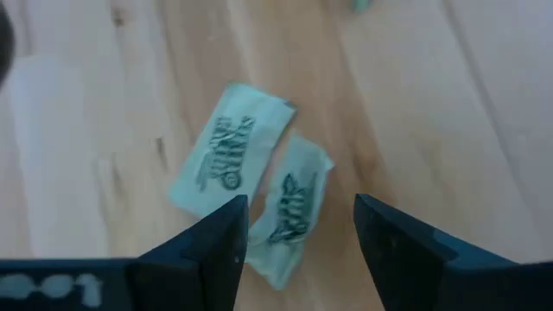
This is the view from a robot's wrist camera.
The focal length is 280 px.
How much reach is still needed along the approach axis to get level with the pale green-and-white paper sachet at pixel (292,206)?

~0.6 cm

